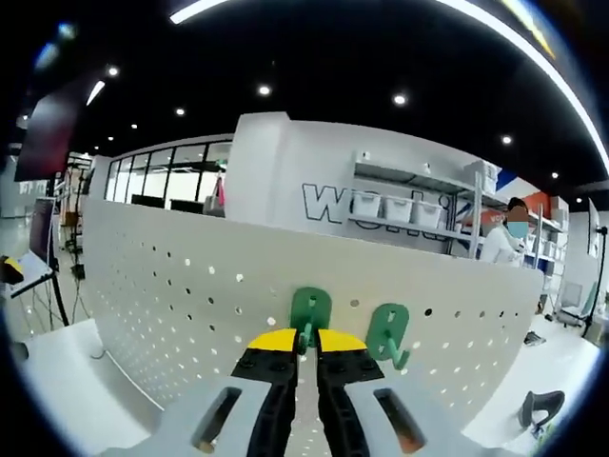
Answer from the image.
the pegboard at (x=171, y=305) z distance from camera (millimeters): 149
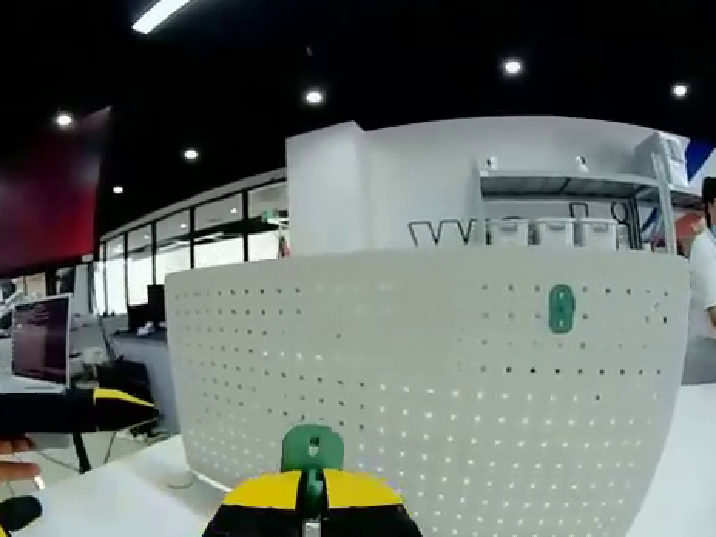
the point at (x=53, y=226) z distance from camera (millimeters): 465
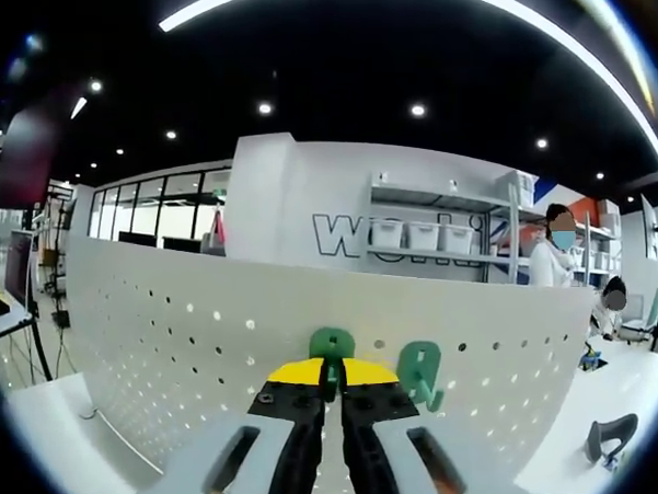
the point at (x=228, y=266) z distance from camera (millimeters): 136
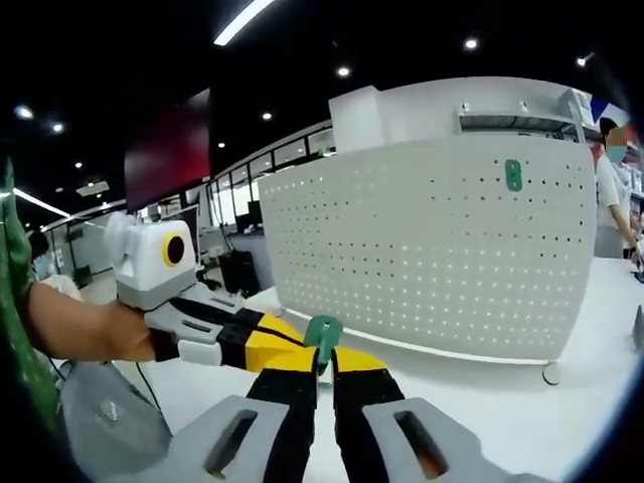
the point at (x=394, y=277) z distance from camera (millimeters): 352
